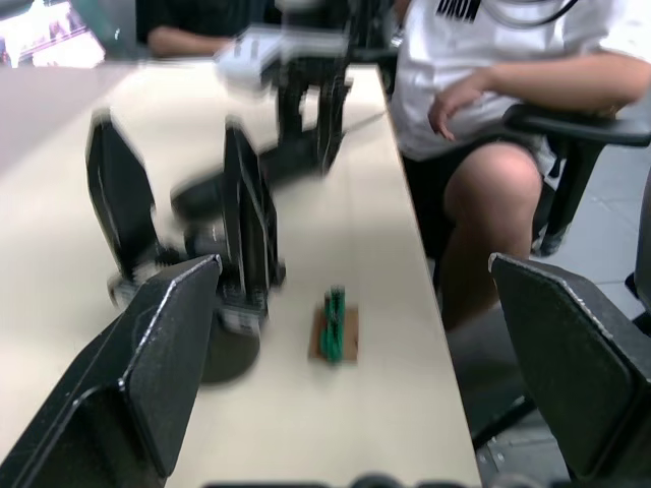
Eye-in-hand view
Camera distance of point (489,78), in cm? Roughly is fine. Around 73 centimeters
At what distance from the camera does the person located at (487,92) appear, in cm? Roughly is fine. Around 75 centimeters
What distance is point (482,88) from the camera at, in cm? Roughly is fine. Around 74 centimeters
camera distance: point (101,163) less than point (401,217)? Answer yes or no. Yes
